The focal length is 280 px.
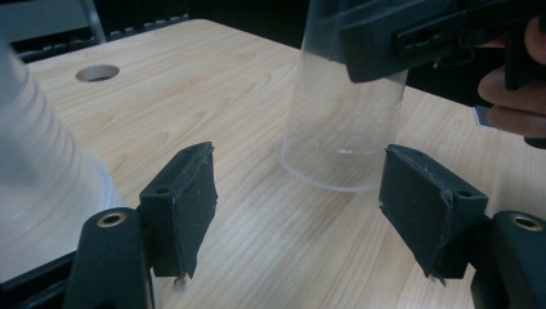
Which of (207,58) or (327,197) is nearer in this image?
(327,197)

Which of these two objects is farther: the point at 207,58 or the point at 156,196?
the point at 207,58

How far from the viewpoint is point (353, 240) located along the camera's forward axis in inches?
7.65

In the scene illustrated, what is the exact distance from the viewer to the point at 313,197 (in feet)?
0.724

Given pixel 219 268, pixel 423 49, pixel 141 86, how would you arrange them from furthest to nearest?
1. pixel 141 86
2. pixel 219 268
3. pixel 423 49

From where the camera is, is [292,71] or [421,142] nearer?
[421,142]

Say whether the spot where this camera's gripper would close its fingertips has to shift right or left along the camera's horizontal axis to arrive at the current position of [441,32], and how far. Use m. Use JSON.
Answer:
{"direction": "right", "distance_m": 0.052}

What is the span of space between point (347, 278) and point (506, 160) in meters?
0.220

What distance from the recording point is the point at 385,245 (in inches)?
7.60

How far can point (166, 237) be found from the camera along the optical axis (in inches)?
2.58

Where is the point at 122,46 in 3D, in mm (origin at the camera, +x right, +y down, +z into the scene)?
(-224, -162, 417)

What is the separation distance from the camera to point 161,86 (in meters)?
0.336

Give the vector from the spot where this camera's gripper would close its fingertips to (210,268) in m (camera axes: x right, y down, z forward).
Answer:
(-0.049, 0.064, 0.061)

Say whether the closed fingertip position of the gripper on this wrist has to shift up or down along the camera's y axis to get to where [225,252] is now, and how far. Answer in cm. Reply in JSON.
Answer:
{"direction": "down", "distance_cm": 5.8}

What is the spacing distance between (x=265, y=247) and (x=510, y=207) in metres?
0.203

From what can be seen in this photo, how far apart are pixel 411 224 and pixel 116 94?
0.334 metres

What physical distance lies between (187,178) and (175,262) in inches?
0.83

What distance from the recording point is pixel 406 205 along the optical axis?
81 mm

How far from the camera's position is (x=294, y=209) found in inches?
8.33

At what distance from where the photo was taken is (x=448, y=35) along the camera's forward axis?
102 mm

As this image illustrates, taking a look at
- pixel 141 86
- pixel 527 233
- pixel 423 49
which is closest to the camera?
pixel 527 233

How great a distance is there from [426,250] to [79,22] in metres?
1.842

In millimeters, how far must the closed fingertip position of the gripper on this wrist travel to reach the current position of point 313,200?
113

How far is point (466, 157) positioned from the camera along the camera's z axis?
0.271 metres

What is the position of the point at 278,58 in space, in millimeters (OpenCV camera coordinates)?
(11, -144, 419)

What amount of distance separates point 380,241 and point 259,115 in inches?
6.87

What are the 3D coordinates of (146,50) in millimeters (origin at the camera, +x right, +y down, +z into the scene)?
(-186, -154, 412)
